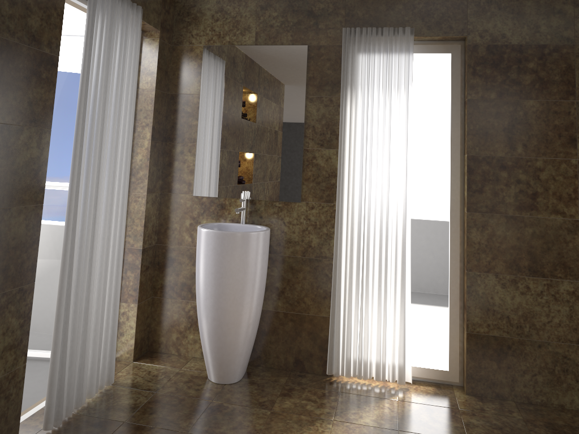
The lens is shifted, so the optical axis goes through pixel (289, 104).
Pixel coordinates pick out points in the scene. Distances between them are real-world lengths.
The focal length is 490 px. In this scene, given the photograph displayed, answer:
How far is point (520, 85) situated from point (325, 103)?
4.05ft

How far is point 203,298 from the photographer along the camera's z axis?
2905 millimetres

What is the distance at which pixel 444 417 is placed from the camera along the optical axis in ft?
8.62

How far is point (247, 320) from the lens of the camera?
9.51ft

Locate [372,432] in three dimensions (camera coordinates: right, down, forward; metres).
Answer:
(0.42, 1.64, 2.45)

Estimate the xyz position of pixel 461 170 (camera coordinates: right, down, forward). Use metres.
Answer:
(1.13, 0.43, 3.20)

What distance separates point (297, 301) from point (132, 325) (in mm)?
1091

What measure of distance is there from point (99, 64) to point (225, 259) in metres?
1.33

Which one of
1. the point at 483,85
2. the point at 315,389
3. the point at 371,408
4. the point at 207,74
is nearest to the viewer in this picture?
the point at 371,408

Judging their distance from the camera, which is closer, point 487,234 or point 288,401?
point 288,401

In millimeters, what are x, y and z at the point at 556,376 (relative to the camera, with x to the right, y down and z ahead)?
(1545, 1574, 2832)

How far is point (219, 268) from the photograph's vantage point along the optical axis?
287 centimetres

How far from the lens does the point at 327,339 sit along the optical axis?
10.2ft

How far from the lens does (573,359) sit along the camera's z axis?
2.83 m

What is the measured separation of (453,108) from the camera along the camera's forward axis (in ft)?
10.6

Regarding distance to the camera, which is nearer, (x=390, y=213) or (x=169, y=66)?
(x=390, y=213)

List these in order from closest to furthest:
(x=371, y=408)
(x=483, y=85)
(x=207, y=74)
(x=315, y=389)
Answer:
(x=371, y=408)
(x=315, y=389)
(x=483, y=85)
(x=207, y=74)

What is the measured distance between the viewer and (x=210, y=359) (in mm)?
2901

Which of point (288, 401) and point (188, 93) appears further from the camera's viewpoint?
point (188, 93)

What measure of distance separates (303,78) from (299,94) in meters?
0.11

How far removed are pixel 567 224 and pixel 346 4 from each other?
1.95 meters

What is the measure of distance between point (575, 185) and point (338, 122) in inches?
58.3

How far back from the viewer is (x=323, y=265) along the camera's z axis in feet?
10.4
